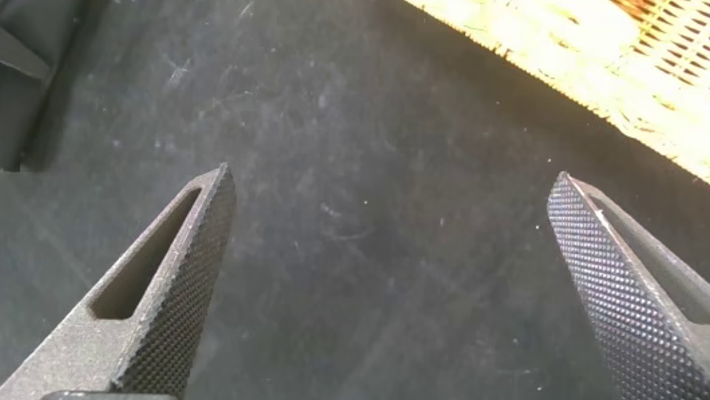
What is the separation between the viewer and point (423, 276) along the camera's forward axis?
0.269 metres

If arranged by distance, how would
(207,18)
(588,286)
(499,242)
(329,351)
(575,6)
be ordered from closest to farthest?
(588,286)
(575,6)
(499,242)
(329,351)
(207,18)

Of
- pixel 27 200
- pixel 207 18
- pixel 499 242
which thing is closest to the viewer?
pixel 499 242

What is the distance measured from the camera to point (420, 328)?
0.874 ft

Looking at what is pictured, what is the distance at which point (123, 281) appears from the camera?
8.8cm

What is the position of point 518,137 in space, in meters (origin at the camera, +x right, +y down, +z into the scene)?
(0.099, -0.038, 0.262)

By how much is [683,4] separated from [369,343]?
26.9cm

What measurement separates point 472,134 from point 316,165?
0.342 ft

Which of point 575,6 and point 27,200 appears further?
point 27,200

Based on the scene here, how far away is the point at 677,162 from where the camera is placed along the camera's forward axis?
0.773 feet

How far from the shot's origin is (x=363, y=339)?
275 millimetres

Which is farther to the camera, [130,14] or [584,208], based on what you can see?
[130,14]

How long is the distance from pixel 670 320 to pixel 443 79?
0.218m

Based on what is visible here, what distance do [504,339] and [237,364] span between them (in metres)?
0.177

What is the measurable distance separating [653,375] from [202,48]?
0.335m

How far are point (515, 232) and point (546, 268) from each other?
0.027 m

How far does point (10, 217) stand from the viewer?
36.7 cm

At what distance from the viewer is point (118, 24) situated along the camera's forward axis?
35.4cm

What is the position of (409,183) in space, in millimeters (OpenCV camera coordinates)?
(35, -10, 278)

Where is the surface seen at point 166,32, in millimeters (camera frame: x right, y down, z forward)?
(-147, -130, 340)

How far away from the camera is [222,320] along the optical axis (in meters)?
0.304

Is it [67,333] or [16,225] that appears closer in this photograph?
[67,333]

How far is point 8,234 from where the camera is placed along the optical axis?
14.38 inches
